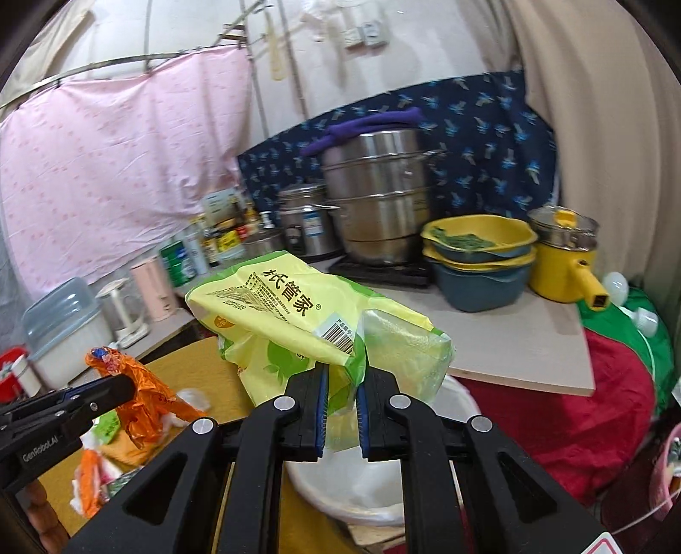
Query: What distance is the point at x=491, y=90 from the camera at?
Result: ~54.5 centimetres
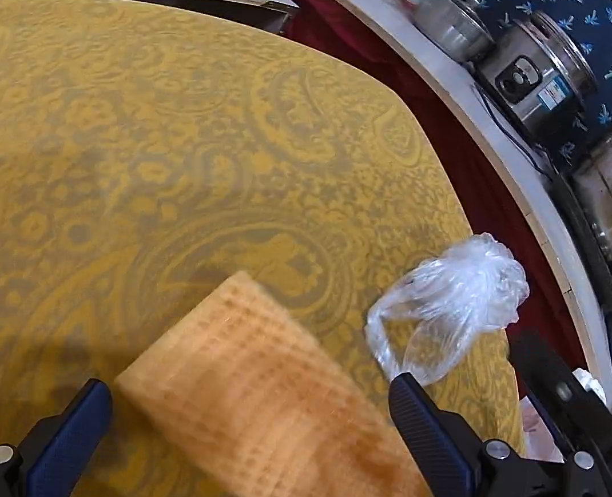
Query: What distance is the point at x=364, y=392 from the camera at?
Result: ~15.5 centimetres
